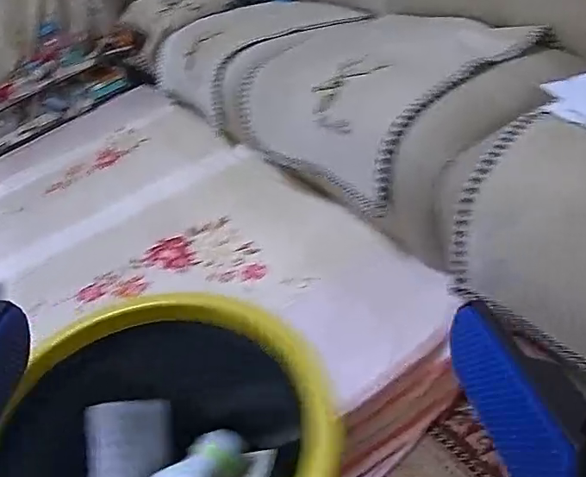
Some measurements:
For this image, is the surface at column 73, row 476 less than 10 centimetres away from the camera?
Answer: no
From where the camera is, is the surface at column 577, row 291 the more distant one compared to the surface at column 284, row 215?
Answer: no
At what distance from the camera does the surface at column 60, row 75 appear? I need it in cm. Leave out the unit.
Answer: 229.2
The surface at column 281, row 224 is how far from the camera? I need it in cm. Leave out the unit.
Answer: 125.0
